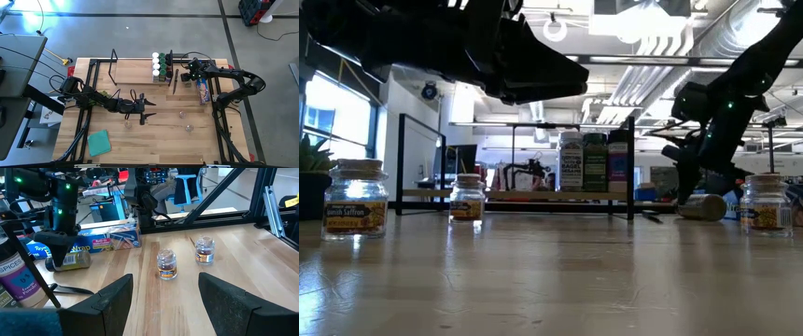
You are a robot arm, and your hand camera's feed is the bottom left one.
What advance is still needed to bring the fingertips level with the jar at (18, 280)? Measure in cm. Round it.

~10 centimetres

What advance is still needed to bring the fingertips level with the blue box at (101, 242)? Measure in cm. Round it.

~34 centimetres

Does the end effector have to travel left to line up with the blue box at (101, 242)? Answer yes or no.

Yes

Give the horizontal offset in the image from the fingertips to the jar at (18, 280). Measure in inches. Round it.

Left by 8 inches

